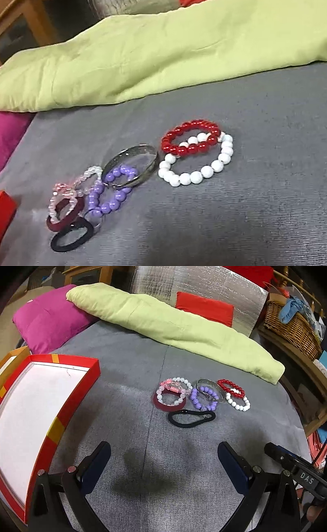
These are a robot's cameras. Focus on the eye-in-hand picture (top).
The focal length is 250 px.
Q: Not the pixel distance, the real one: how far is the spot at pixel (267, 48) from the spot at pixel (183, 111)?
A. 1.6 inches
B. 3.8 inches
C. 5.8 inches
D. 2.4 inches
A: C
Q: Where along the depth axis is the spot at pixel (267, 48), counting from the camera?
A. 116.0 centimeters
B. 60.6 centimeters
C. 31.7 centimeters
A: C
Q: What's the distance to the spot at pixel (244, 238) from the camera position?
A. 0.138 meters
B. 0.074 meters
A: A
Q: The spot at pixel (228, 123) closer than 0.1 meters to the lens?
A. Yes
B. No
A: B
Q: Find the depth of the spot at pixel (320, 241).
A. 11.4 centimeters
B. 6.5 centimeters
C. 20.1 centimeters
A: A
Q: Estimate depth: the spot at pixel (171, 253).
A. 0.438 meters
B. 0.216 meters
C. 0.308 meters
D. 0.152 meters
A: D
